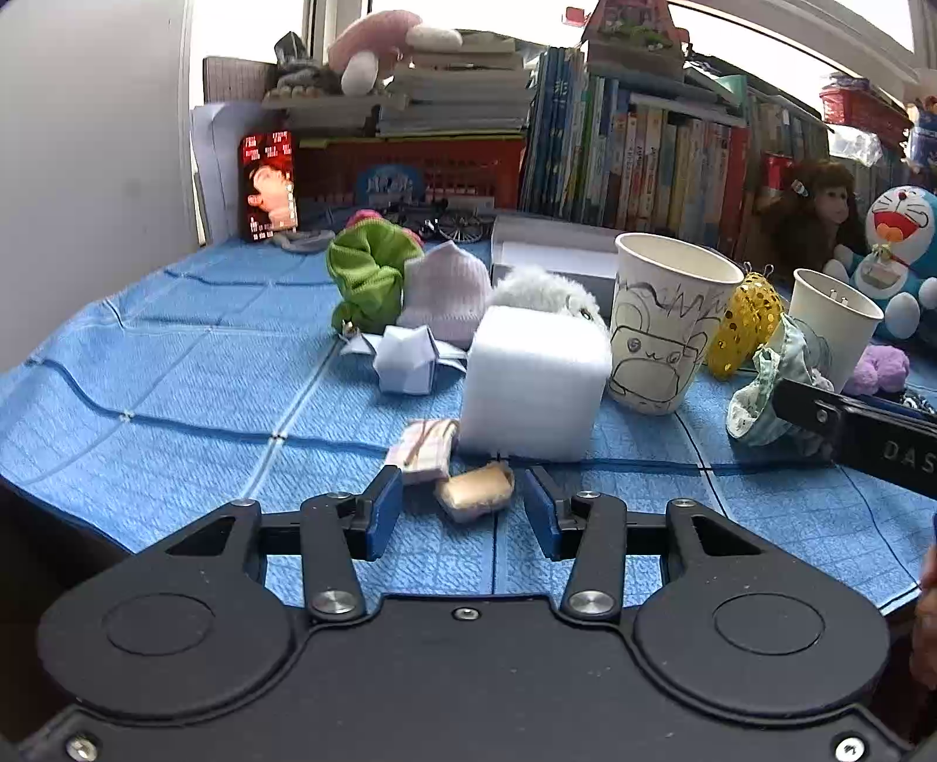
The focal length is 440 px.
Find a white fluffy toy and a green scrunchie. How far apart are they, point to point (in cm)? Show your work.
White fluffy toy: at (545, 291), depth ≈ 25.5 cm
Green scrunchie: at (369, 276), depth ≈ 26.3 cm
Gap in the image plane ≈ 10.7 cm
Depth gap = 26.3 - 25.5 = 0.8 cm
Straight-line distance = √(gap in the image plane² + depth gap²) = √(10.7² + 0.8²) = 10.7 cm
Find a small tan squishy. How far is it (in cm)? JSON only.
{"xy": [475, 490], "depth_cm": 17.1}
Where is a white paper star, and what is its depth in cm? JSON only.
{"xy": [407, 358], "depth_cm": 23.1}
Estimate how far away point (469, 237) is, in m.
0.546
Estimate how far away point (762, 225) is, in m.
0.543
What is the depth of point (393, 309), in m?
0.275
